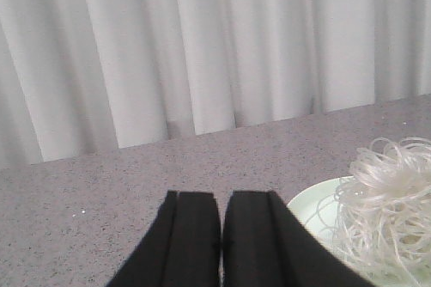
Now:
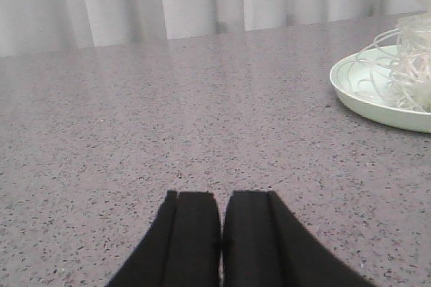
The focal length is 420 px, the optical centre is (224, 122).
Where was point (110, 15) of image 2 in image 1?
[58, 129]
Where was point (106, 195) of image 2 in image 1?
out of view
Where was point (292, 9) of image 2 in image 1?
[239, 106]
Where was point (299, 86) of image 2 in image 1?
hidden
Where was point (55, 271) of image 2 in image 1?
out of view
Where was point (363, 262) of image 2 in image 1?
out of view
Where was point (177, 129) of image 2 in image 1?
out of view
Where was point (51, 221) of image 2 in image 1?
out of view
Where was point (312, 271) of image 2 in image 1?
on the gripper
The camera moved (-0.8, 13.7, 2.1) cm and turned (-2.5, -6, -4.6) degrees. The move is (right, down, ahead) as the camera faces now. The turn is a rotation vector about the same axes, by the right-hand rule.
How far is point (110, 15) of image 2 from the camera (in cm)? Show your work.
Match in image 1: (58, 129)
Lens distortion: small
Corrected for the turn = (58, 129) rotated by (2.5, 6, 4.6) degrees = (108, 100)
Disparity in y = 100 - 15 = 85 px
Pixels from centre = 100 - 122 = -22 px
Depth = (focal length × move down - pixels from centre × move ahead) / disparity = (420 × 13.7 - (-22) × 2.1) / 85 = (5754 - (-46.2)) / 85 = 5800.2 / 85 = 68.2 cm
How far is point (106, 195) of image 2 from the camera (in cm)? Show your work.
Match in image 1: out of view, so can't triangulate
Estimated depth ≈ 28.4 cm
